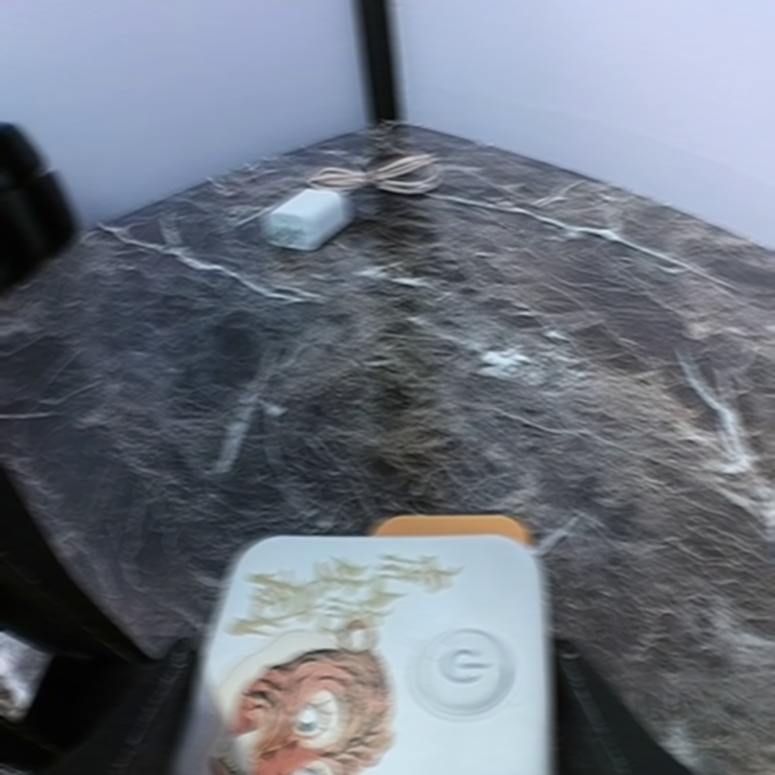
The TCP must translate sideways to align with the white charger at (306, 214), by 0.044 m left.
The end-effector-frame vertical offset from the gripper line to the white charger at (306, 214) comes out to 0.029 m up.
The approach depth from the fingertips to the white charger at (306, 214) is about 0.318 m.
